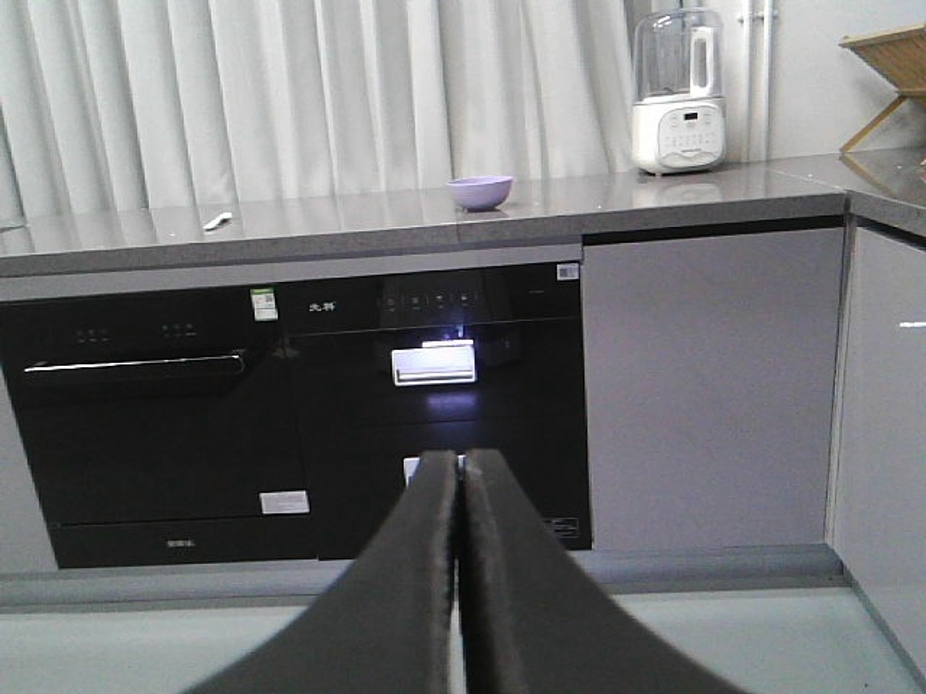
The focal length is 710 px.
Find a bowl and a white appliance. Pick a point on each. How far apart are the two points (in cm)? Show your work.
Bowl: pixel (478, 194), depth ≈ 137.8 cm
White appliance: pixel (676, 129), depth ≈ 163.3 cm
Offset in the image plane ≈ 49.6 cm
Depth offset = 163.3 − 137.8 = 25.5 cm
Straight-line distance = √(offset in the image plane² + depth offset²) = √(49.6² + 25.5²) = 55.8 cm
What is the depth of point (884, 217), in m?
1.129
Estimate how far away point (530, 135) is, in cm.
188.1
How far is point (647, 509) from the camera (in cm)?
147.2
